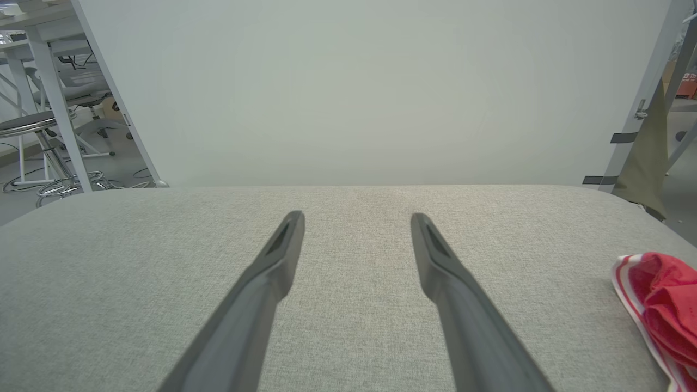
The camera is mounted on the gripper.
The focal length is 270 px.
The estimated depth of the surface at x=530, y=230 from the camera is 31.2 centimetres.
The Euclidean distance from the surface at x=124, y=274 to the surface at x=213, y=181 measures 54.2 centimetres.
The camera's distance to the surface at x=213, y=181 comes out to 79.8 centimetres.
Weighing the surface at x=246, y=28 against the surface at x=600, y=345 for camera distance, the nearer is the surface at x=600, y=345.
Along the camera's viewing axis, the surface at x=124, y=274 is 29.3 centimetres out.
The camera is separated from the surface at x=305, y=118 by 62.7 centimetres.
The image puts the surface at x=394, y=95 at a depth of 55.7 centimetres.
